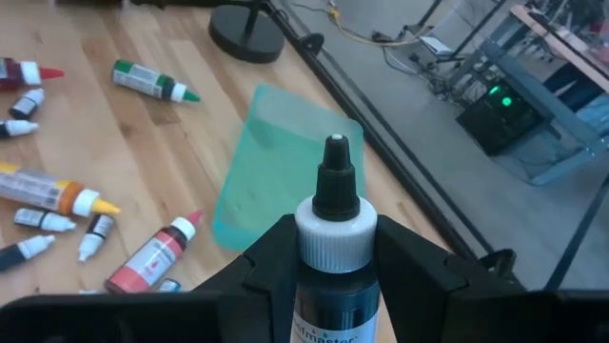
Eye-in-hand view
Would denying that the white cap at (334, 229) is to the left of the scattered bottles at (56, 191) be a mistake?
A) yes
B) no
Answer: B)
A list of the two items meant to run from right to left was accidentally written left to right. Which item heads that mistaken list, the scattered bottles at (56, 191) or the white cap at (334, 229)?
A) the scattered bottles
B) the white cap
Answer: A)
If depth keying removed only the more distant of the white cap at (334, 229) and the scattered bottles at (56, 191), would the scattered bottles at (56, 191) stay in the picture?
A) no
B) yes
Answer: A)
